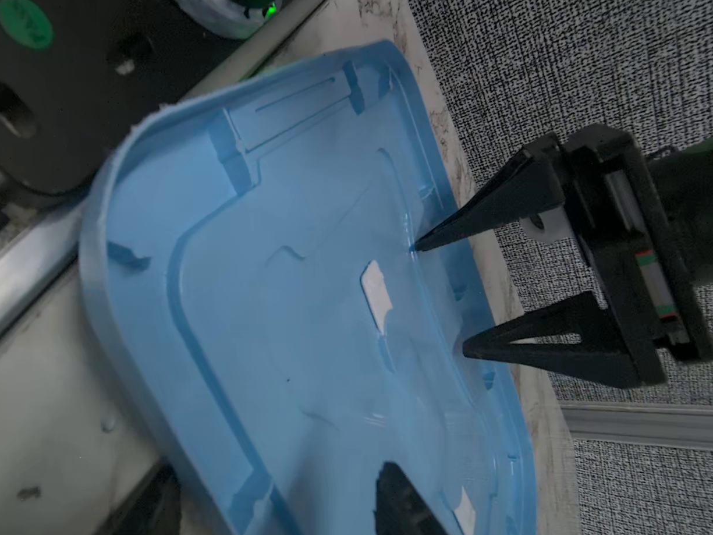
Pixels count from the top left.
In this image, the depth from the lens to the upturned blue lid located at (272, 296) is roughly 122 mm.
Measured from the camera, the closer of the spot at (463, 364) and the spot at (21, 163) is the spot at (21, 163).
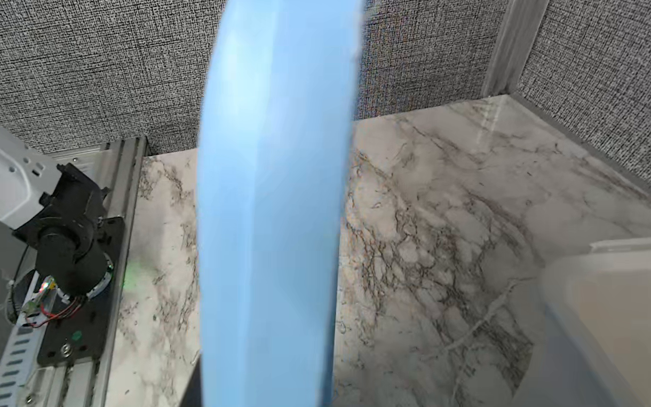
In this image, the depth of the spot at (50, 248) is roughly 325 mm.
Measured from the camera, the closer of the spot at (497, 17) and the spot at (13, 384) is the spot at (13, 384).
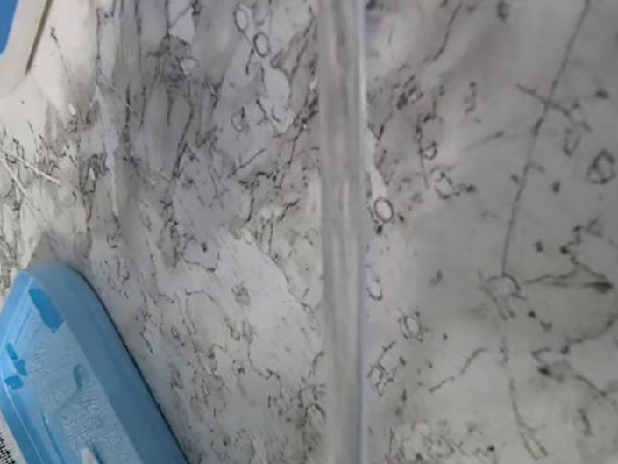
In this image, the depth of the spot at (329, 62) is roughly 127 mm.
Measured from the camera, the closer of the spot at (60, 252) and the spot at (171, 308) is the spot at (171, 308).
